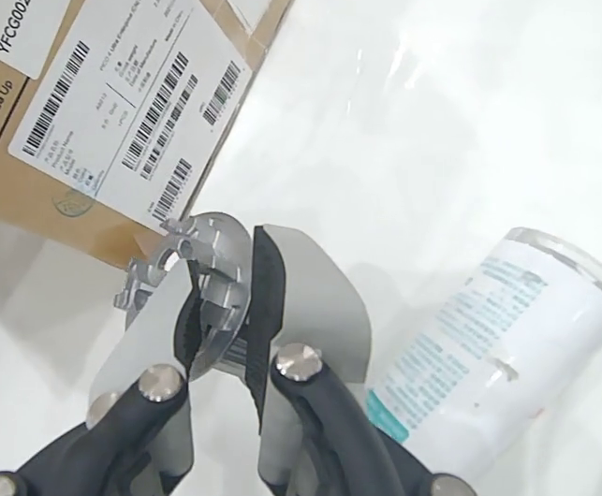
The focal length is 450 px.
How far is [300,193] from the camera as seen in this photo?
213 mm

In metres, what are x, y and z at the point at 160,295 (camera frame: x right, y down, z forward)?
(-0.032, 0.012, 0.102)

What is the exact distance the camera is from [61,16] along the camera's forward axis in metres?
0.146

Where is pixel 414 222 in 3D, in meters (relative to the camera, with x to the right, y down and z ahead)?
(0.045, -0.008, 0.188)

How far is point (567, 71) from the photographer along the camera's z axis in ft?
0.586

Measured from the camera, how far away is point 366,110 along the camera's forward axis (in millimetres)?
210

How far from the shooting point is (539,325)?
5.17 inches

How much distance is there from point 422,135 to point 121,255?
0.145m

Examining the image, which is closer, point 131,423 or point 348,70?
point 131,423

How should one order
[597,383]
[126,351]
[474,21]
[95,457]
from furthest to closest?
[474,21]
[597,383]
[126,351]
[95,457]

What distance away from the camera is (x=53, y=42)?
0.147m

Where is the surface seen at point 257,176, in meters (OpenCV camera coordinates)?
(-0.022, -0.033, 0.226)

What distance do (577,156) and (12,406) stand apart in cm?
31.9

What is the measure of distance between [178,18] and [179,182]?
0.075 meters

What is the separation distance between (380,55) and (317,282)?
156 millimetres

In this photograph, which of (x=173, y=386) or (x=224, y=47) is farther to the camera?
(x=224, y=47)

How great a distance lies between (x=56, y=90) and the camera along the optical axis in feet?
0.504

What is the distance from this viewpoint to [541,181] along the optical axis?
17.2cm

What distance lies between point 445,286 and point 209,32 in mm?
152

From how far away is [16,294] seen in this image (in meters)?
0.287

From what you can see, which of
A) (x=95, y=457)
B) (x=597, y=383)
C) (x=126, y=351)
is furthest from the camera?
(x=597, y=383)

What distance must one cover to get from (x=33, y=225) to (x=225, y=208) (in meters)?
0.092

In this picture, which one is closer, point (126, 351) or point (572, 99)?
point (126, 351)
